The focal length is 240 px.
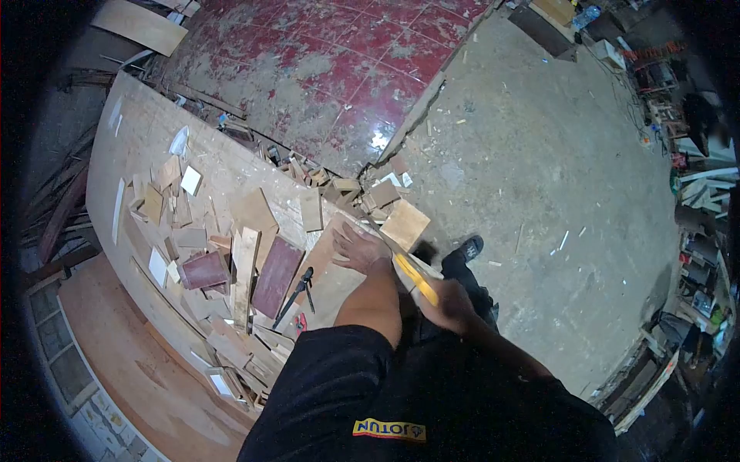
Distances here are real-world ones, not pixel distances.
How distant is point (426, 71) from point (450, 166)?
55.5cm

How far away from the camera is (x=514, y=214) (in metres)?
1.298

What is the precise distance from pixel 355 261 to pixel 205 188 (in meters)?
0.570

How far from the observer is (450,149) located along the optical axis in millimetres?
1224

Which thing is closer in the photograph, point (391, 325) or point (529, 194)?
point (391, 325)

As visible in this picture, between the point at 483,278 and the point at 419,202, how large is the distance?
0.648 meters

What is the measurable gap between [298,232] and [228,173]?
0.311m

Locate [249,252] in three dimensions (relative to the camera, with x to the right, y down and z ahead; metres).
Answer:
(-0.391, 0.040, 0.615)

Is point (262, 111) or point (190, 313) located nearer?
point (190, 313)

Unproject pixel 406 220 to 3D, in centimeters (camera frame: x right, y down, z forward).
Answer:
(6.0, -4.7, 60.3)

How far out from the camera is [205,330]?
698 mm

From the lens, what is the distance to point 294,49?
0.999 meters

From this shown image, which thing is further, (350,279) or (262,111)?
(262,111)

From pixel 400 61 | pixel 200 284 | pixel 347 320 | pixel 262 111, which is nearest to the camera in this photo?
pixel 347 320

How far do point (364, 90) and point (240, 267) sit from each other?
103.3 centimetres

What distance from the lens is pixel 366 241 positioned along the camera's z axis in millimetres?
580

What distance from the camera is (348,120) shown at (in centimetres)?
111.7

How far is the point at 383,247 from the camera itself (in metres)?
0.588

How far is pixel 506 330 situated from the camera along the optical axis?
1546 mm

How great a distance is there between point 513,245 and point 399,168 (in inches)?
33.61

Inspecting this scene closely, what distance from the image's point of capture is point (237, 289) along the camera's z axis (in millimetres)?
646

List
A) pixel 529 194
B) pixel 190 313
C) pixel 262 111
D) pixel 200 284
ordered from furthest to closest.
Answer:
pixel 529 194 > pixel 262 111 > pixel 190 313 > pixel 200 284

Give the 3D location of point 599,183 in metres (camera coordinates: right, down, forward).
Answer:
(1.702, -0.435, 1.238)
